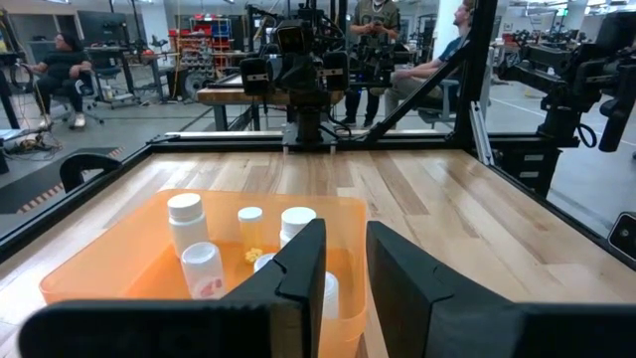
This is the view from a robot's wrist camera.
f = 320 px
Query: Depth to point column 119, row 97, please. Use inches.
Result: 187.2
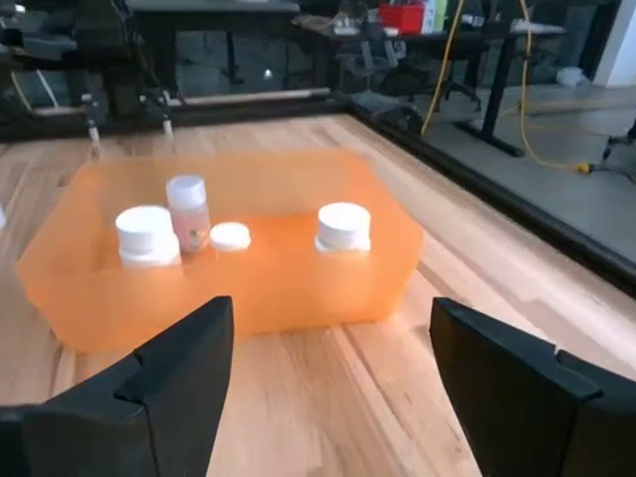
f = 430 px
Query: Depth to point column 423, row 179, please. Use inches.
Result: 21.0
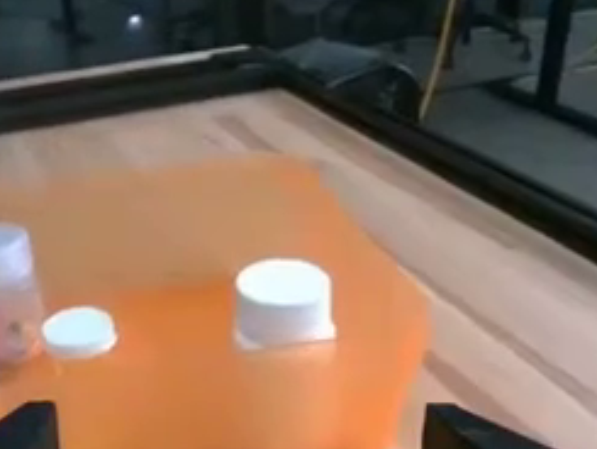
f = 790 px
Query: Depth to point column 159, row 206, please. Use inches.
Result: 16.6
